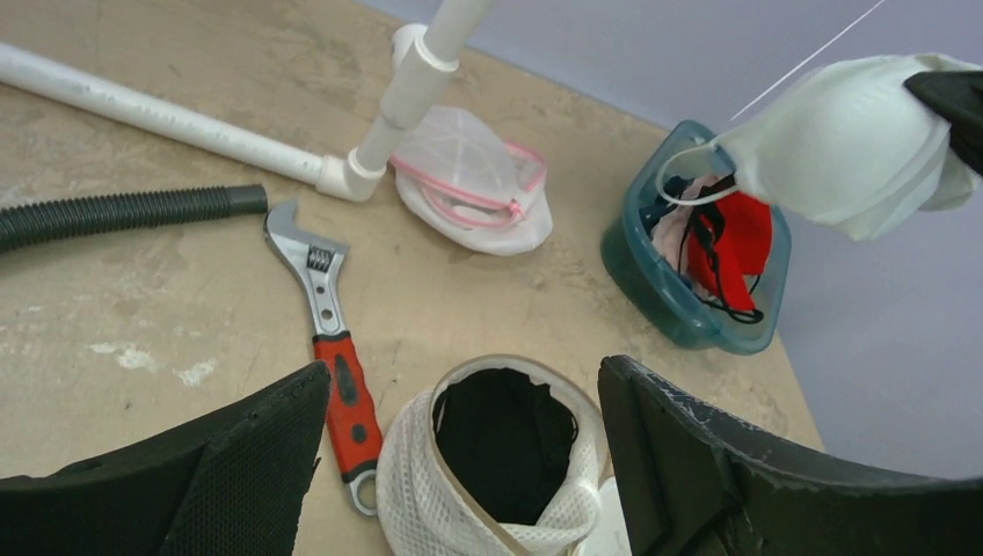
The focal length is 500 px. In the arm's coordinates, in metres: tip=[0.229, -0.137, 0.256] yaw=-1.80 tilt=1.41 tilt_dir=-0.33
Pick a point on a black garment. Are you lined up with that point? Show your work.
Black garment: at (503, 425)
Going straight down, the gripper lands at: (291, 488)
Error right in the image ≈ 0.132 m
Error up in the image ≈ 0.048 m
Image right, in the arm's axes = (cos(yaw), sin(yaw)) = (cos(-1.80), sin(-1.80)) = (-0.227, -0.974)
Image up, in the arm's axes = (-sin(yaw), cos(yaw)) = (0.974, -0.227)
Move = error right × image right + error up × image up = 0.132 × (-0.227, -0.974) + 0.048 × (0.974, -0.227) = (0.017, -0.139) m
Goal = tip + move = (0.229, -0.137) + (0.017, -0.139) = (0.246, -0.276) m
Distance to move = √(0.017² + (-0.139)²) = 0.140 m
Lined up (within 0.02 m)? 0.140 ≥ 0.02, so no
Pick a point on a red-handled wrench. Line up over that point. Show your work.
Red-handled wrench: at (312, 254)
Going straight down, the gripper lands at: (291, 488)
Error right in the image ≈ -0.022 m, after correcting for the viewing angle (in raw pixels, the point is right of the landing spot)
Error up in the image ≈ 0.170 m
Image right, in the arm's axes = (cos(yaw), sin(yaw)) = (cos(-1.80), sin(-1.80)) = (-0.227, -0.974)
Image up, in the arm's axes = (-sin(yaw), cos(yaw)) = (0.974, -0.227)
Move = error right × image right + error up × image up = -0.022 × (-0.227, -0.974) + 0.170 × (0.974, -0.227) = (0.171, -0.017) m
Goal = tip + move = (0.229, -0.137) + (0.171, -0.017) = (0.400, -0.154) m
Distance to move = √(0.171² + (-0.017)²) = 0.172 m
Lined up before the move (within 0.02 m)? 0.172 ≥ 0.02, so no
